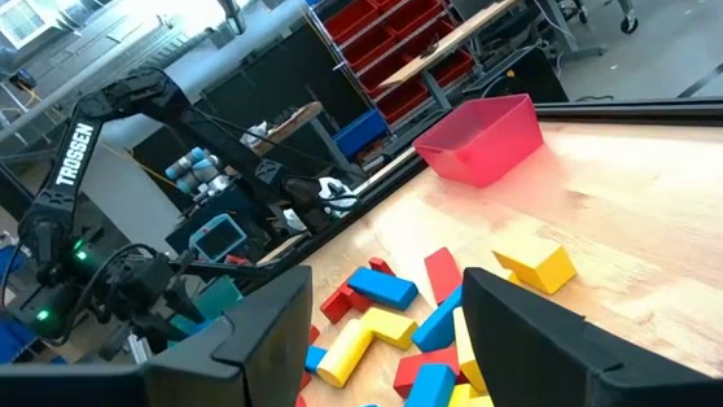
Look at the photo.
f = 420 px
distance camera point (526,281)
I'd say 35.4 cm.
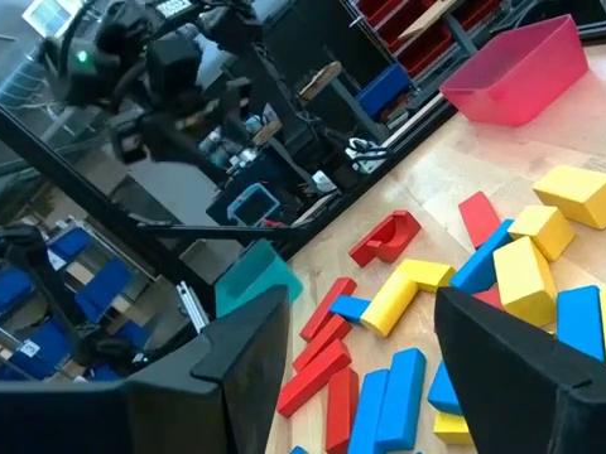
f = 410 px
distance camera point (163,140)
I'd say 45.9 cm.
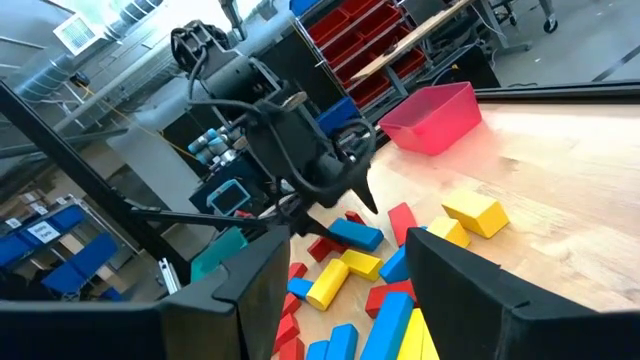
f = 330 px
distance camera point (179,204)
I'd say 497.1 cm.
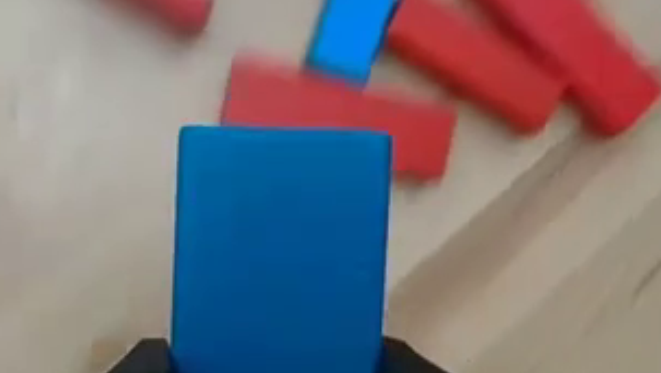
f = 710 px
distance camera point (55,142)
I'd say 26.4 cm.
